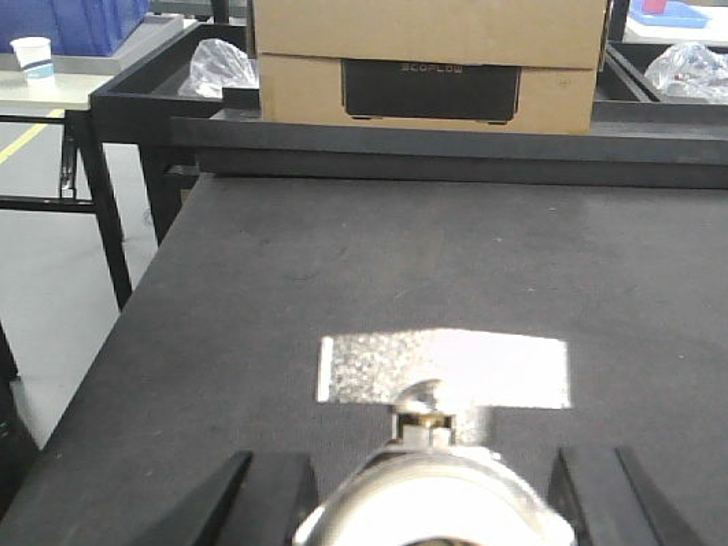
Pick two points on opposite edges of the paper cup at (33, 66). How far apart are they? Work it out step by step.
Actual size ≈ 8.2 cm
Opposite edges: (30, 38), (35, 84)
Size in pixels = √((35 - 30)² + (84 - 38)²) = 46 px
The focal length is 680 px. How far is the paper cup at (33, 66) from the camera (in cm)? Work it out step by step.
Depth = focal length · actual size / size in pixels = 680 · 8.2 / 46 = 121.2 cm
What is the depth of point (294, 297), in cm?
70.8
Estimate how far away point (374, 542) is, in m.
0.089
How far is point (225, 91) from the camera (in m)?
1.051
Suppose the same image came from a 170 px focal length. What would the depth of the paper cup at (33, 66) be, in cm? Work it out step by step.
Depth = focal length · actual size / size in pixels = 170 · 8.2 / 46 = 30.3 cm
